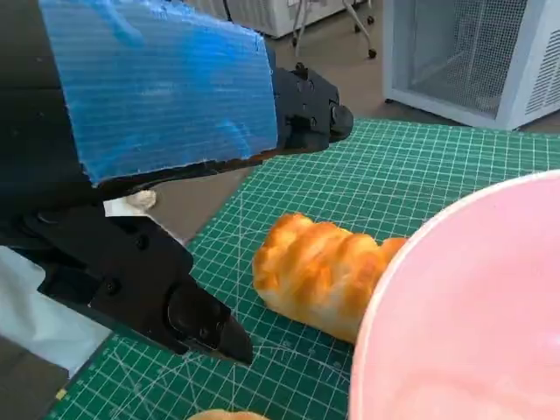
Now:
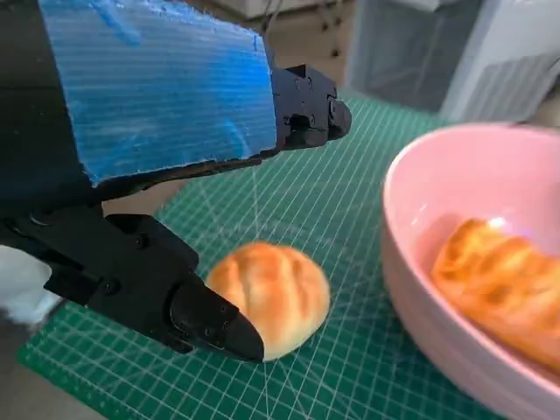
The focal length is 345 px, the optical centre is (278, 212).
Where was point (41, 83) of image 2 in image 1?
on the gripper
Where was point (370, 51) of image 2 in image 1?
[408, 44]
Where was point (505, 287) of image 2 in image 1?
out of view
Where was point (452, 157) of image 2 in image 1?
[513, 230]
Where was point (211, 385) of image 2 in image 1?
out of view
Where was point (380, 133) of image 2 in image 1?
[408, 167]
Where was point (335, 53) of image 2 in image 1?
[371, 54]
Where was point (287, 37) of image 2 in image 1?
[319, 47]
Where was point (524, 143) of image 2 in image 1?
out of view
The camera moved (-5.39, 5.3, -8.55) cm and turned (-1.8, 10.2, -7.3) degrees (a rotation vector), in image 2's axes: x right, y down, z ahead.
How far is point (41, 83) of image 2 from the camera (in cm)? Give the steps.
Match in image 1: it moves with the camera, so can't triangulate
Estimated depth ~ 4.9 cm
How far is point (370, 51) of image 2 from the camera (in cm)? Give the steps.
Match in image 1: (408, 44)
Lens distortion: small
With the camera's turn undone = (408, 44) rotated by (1.8, -10.2, 7.3) degrees = (363, 53)
Shift in x = 363 - 370 = -7 px, too small to triangulate
Estimated depth ~ 173.1 cm
